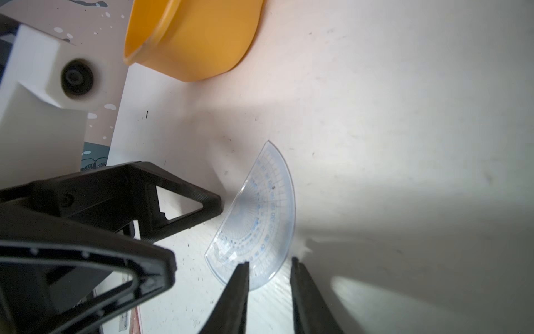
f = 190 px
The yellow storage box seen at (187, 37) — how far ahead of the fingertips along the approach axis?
8.8 centimetres.
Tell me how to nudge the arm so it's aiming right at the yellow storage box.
Left 5.6 centimetres, up 10.3 centimetres.
